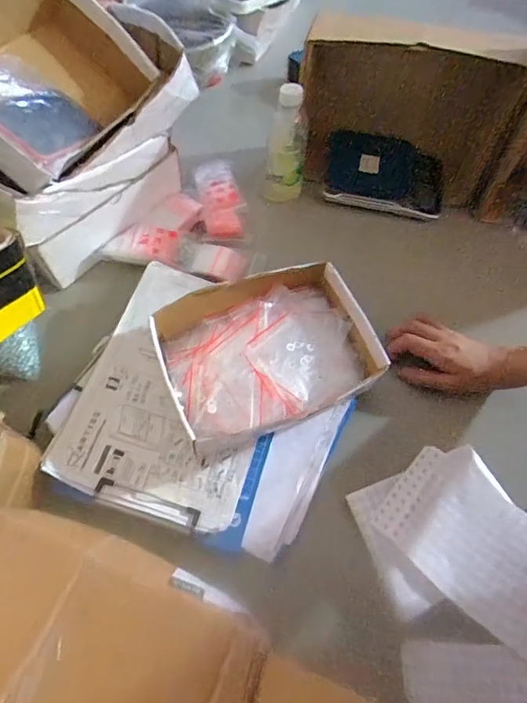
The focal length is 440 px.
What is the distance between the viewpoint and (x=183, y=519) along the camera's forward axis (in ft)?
1.500

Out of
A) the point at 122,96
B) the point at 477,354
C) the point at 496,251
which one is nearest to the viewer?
the point at 477,354

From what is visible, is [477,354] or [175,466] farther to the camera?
[477,354]

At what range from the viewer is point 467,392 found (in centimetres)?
54.7

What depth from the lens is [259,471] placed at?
19.33 inches

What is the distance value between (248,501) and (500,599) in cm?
26.4

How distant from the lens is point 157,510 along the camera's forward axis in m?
0.459

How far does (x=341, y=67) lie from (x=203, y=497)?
1.922 feet

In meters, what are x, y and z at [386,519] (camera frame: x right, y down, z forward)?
(0.131, 0.178, 0.466)

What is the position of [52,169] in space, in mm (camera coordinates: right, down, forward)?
(-220, -190, 456)

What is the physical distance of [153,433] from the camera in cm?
50.2

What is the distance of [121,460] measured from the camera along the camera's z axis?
0.481m

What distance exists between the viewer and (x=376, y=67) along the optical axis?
59.1 centimetres

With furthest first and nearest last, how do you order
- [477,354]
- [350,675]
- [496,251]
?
[496,251] → [477,354] → [350,675]

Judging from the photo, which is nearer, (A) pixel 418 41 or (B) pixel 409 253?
(A) pixel 418 41

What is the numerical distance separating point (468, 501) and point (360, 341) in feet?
0.704

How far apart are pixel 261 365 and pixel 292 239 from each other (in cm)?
26.9

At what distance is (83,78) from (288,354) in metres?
0.464

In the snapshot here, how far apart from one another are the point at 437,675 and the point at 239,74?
100.6 centimetres

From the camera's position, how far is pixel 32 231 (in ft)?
1.742

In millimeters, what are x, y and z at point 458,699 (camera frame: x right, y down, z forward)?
(177, 317, 399)

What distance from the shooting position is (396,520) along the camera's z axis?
0.466 metres

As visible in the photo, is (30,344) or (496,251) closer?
(30,344)
